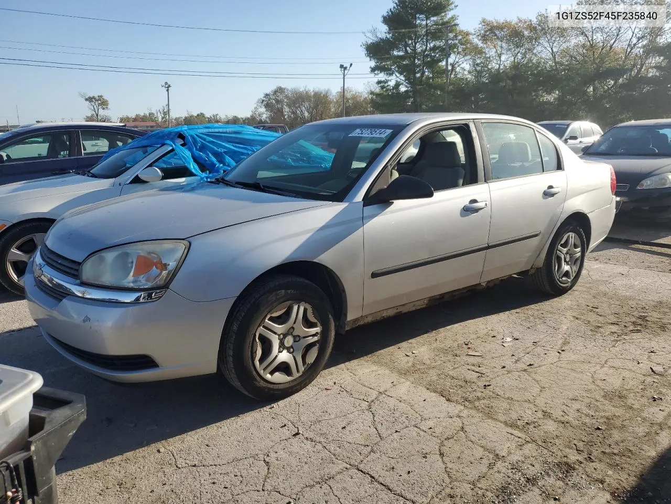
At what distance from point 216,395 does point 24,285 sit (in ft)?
4.44

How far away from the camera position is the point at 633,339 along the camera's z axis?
4191 millimetres

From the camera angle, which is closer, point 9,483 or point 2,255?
point 9,483

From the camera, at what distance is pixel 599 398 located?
130 inches

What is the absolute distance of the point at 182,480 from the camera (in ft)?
8.46

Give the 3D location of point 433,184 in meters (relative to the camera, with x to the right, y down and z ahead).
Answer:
(0.73, -0.51, 4.13)

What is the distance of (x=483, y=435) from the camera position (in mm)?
2914

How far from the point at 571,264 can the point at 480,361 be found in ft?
6.19

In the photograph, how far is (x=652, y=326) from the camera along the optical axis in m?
4.45

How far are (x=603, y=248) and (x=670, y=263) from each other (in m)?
0.96

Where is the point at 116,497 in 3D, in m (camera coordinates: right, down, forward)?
(-0.98, 1.09, 2.47)

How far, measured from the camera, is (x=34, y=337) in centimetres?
431

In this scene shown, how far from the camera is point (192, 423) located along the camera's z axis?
307 cm

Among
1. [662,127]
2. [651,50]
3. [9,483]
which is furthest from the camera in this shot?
[651,50]

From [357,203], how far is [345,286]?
0.53 meters

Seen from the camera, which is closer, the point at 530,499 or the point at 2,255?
the point at 530,499

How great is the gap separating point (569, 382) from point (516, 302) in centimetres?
162

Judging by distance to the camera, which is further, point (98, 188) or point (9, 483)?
point (98, 188)

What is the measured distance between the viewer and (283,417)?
311 cm

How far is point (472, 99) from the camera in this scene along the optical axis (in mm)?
40969

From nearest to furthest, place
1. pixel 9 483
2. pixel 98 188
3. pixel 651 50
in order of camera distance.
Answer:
pixel 9 483, pixel 98 188, pixel 651 50

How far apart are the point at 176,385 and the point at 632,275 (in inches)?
190

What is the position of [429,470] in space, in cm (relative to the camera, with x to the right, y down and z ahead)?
(45, 103, 262)
